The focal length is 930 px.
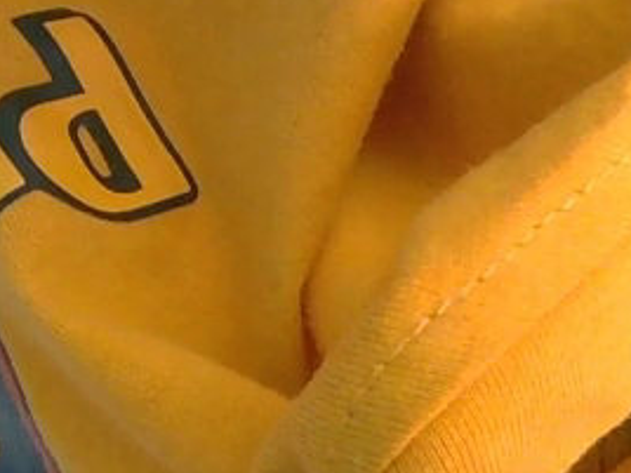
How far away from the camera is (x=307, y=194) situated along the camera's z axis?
109mm

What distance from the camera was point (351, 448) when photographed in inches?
2.92

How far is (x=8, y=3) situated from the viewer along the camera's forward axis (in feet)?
0.42

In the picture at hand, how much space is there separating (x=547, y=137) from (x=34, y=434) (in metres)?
0.08

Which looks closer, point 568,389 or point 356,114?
point 568,389

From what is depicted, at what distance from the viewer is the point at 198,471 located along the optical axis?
0.325 ft

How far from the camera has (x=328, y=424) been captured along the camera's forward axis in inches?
2.99

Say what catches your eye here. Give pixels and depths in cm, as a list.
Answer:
- printed graphic [31,156]: 12.2 cm
- stitched hem [523,276]: 7.6 cm

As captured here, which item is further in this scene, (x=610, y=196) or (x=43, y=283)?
(x=43, y=283)

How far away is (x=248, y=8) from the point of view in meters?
0.11

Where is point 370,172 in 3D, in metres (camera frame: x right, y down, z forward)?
(0.007, -0.008, 0.113)

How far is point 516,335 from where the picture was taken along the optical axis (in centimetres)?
7.6

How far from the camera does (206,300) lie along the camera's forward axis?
0.11m

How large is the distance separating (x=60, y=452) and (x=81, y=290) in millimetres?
21

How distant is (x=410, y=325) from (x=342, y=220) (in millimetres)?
37

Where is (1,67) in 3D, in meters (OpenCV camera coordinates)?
(-0.042, -0.023, 0.126)

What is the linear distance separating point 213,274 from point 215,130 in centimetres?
1.8
